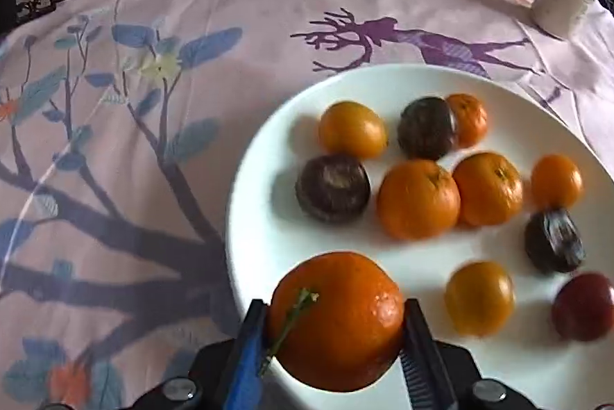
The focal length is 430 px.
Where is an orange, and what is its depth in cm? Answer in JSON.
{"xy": [338, 320], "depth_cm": 10.5}
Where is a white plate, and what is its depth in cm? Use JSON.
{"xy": [257, 205], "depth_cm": 21.5}
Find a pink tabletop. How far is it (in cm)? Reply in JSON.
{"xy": [55, 149], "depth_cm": 24.9}
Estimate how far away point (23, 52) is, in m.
0.302
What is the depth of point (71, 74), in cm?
29.0
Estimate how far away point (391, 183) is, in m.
0.220
